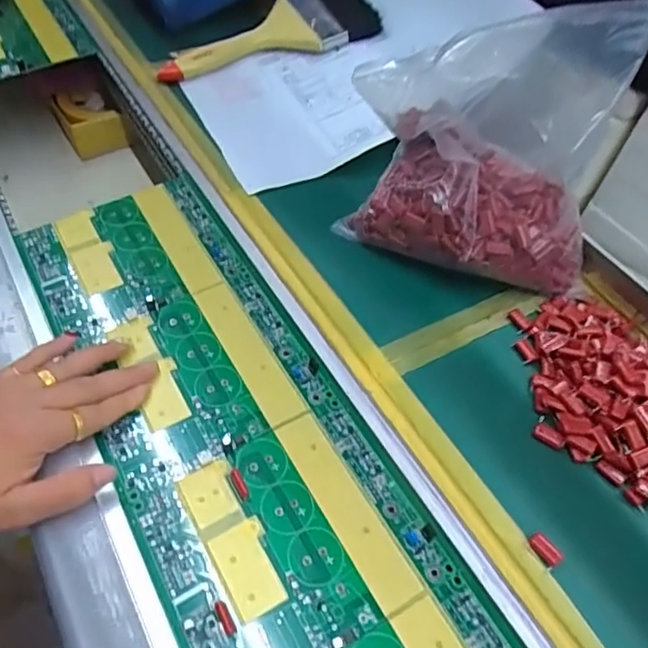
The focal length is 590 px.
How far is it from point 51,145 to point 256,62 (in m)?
0.27

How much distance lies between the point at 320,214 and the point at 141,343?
169mm

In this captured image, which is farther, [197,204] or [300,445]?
[197,204]

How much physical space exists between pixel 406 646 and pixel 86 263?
1.095 feet

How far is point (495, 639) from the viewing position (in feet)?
1.01

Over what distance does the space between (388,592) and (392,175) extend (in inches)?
10.59

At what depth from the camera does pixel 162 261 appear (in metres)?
0.44

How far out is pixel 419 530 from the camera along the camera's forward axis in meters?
0.34

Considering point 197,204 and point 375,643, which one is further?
point 197,204

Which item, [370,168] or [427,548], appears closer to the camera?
[427,548]

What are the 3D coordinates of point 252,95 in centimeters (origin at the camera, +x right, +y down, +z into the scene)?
(-6.6, -21.1, 53.7)

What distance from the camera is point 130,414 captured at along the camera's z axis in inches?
14.25

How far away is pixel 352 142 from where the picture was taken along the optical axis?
0.49 meters

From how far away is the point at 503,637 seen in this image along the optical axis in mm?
308

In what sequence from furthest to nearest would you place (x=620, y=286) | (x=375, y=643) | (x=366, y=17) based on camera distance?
(x=366, y=17), (x=620, y=286), (x=375, y=643)

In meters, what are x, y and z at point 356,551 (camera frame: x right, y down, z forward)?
(0.017, 0.125, 0.328)

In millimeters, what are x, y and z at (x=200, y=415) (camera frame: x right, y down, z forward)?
(-78, 58, 369)

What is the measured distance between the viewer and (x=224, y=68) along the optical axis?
21.93 inches

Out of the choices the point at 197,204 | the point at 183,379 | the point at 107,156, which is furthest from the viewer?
the point at 107,156

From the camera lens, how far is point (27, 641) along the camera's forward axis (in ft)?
2.72

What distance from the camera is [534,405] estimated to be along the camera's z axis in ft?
1.23

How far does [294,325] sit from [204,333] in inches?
2.47

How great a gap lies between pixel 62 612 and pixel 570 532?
0.28 metres
